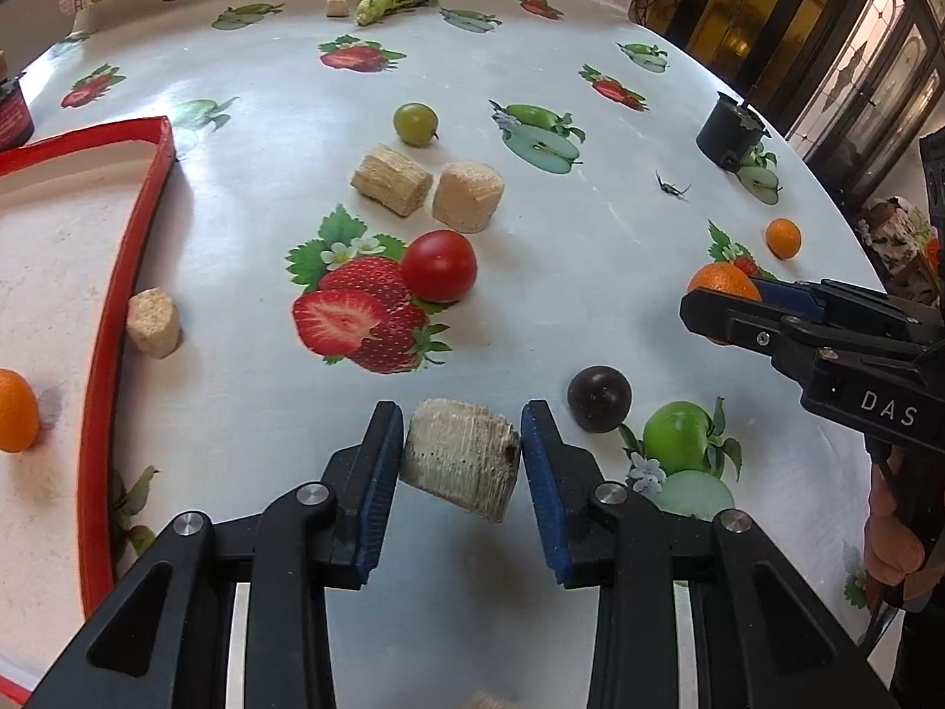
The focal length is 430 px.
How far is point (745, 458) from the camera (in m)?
0.177
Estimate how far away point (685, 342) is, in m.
0.211
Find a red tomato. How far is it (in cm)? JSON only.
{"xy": [437, 266], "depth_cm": 17.6}
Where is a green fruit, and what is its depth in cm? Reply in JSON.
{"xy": [675, 435], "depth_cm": 17.8}
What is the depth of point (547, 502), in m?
0.079
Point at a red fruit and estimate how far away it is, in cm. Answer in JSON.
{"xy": [333, 322], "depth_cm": 17.6}
